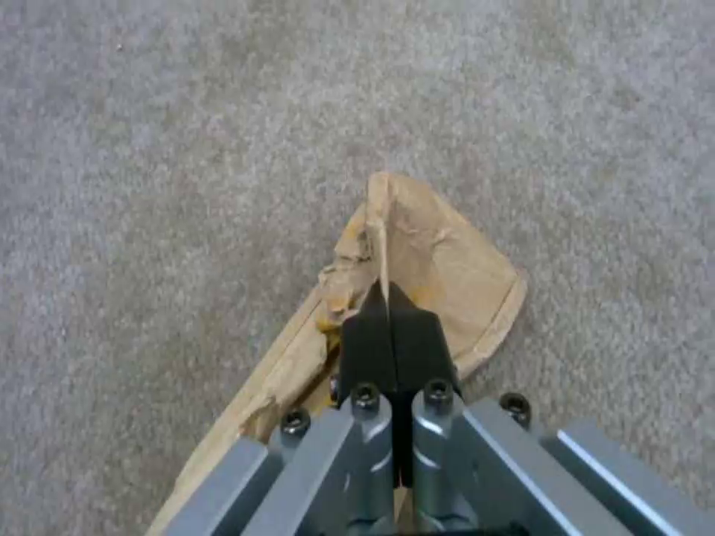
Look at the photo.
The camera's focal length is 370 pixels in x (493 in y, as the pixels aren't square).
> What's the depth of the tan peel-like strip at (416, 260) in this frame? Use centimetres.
14.0 cm
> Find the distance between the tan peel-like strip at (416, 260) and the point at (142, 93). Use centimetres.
16.1 cm
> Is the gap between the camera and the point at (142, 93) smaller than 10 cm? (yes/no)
no
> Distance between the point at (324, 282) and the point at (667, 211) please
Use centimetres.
15.7 cm
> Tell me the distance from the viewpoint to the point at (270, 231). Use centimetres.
16.5 cm
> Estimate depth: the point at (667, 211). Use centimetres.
16.5 cm
